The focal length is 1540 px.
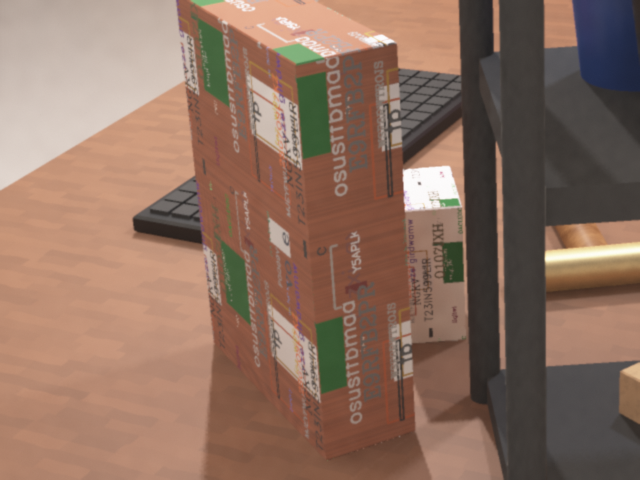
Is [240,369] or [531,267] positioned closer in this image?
[531,267]

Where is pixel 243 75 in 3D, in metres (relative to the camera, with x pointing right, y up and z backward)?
(-0.040, 0.086, -0.802)

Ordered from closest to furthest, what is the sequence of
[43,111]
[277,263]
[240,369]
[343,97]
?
1. [343,97]
2. [277,263]
3. [240,369]
4. [43,111]

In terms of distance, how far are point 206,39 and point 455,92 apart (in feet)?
1.616

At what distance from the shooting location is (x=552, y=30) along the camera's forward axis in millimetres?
1489

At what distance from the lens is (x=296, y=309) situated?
816 millimetres

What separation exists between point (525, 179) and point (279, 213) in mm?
212

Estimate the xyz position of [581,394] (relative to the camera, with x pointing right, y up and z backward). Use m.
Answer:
(0.144, -0.085, -0.845)

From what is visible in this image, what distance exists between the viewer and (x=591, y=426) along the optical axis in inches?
32.08

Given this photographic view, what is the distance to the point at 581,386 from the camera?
0.852 meters

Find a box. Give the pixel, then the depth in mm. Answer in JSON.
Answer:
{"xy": [303, 212], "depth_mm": 774}

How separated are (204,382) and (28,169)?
208.7 centimetres

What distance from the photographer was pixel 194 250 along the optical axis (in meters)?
1.089

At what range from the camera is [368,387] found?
0.827m

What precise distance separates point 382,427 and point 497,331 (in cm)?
8.5

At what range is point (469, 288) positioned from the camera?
84.9 centimetres

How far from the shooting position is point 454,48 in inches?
57.46

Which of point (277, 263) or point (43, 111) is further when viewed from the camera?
point (43, 111)
